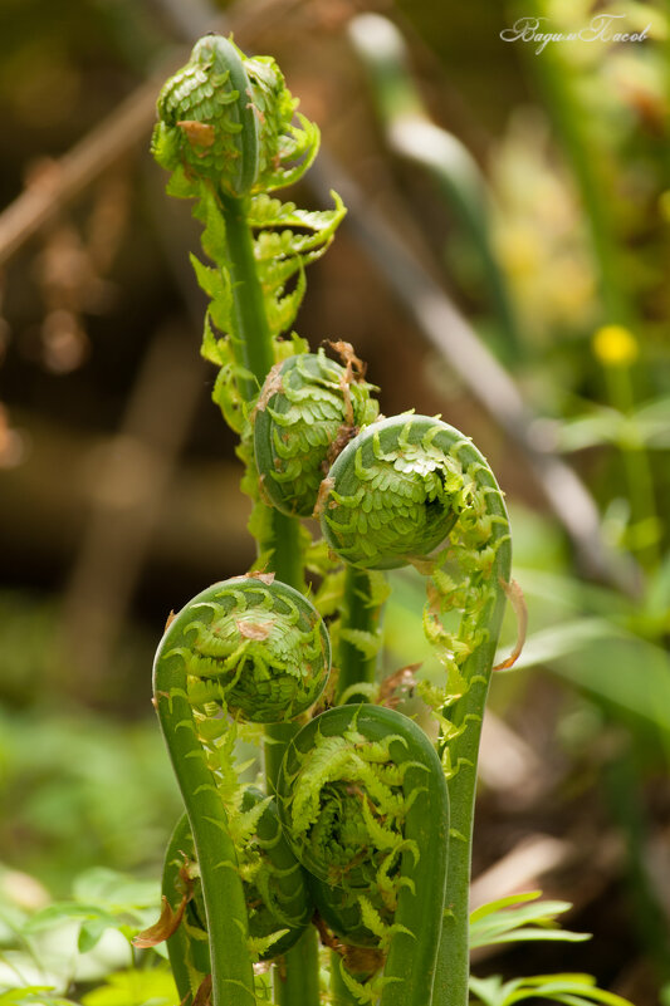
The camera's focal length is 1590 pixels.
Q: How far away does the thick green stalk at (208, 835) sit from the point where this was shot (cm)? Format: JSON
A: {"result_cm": 30.8}
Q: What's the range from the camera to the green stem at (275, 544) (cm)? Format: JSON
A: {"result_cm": 34.6}
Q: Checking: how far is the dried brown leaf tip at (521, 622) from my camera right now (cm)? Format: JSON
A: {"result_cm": 32.8}
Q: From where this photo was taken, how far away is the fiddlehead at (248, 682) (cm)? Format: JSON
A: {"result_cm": 30.7}
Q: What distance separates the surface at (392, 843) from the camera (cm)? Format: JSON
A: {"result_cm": 30.8}
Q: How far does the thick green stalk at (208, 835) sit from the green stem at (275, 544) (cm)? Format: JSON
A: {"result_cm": 6.8}
